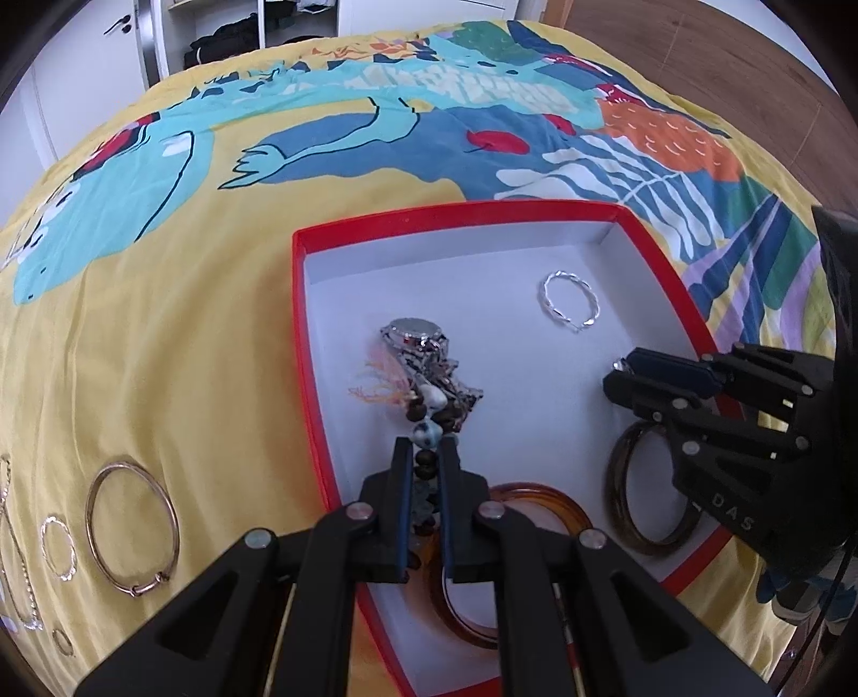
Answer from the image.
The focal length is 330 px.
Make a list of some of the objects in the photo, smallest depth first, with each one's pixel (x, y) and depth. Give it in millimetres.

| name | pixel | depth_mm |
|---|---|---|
| brown bangle | [572, 517] | 119 |
| brown bangle | [619, 461] | 132 |
| silver wristwatch | [419, 346] | 143 |
| red and white box | [476, 271] | 172 |

